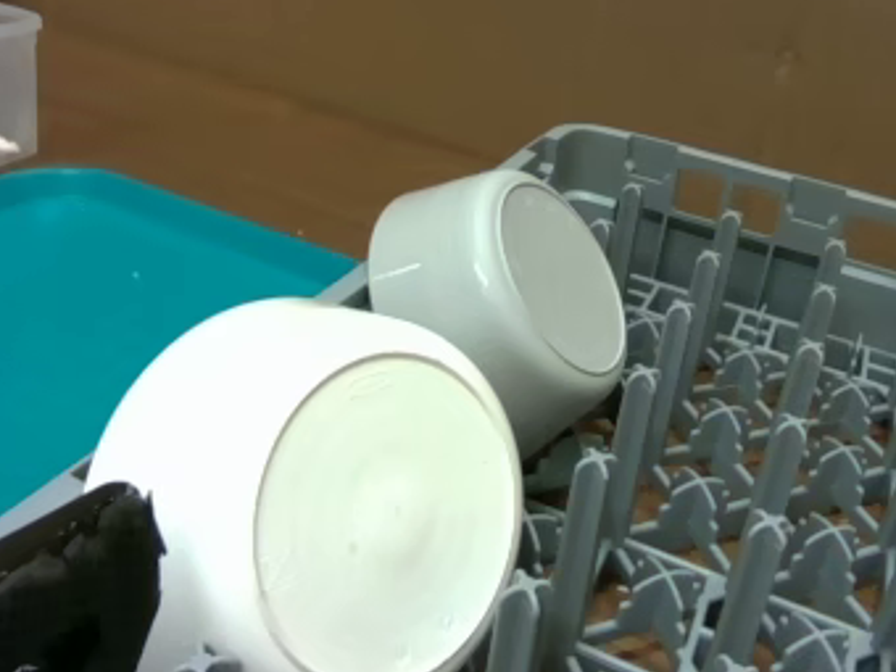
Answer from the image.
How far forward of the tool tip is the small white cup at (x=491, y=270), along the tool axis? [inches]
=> 7.5 inches
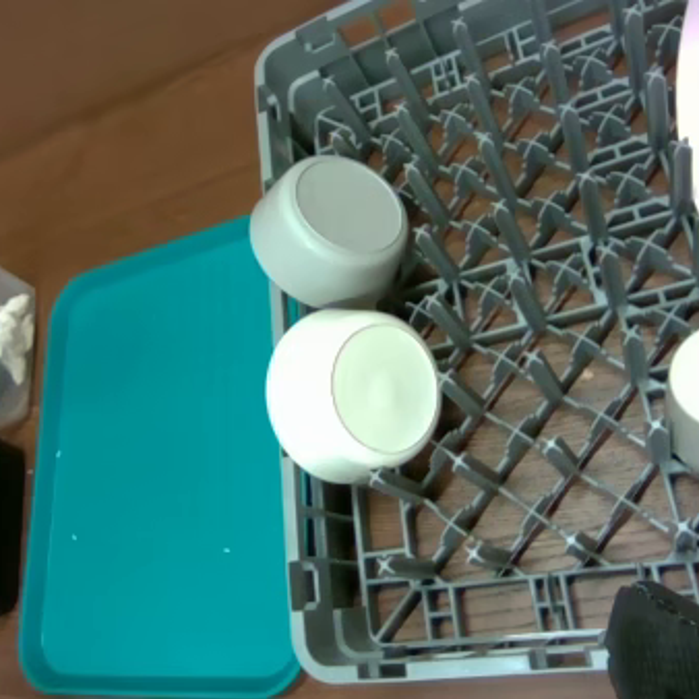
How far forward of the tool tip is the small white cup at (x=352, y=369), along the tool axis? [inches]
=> 11.9 inches
